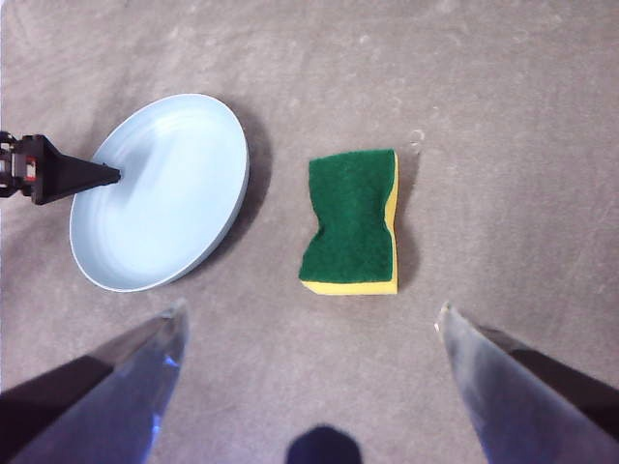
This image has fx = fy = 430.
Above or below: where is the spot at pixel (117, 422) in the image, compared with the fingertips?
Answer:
Below
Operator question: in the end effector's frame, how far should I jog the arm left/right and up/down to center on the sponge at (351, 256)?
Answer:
Right by 2.3 centimeters, then down by 4.9 centimeters
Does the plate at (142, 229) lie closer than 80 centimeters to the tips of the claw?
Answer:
Yes
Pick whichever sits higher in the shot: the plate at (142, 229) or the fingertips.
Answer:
The plate at (142, 229)
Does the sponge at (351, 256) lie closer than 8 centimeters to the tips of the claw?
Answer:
No
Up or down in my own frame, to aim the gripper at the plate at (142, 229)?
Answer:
Down
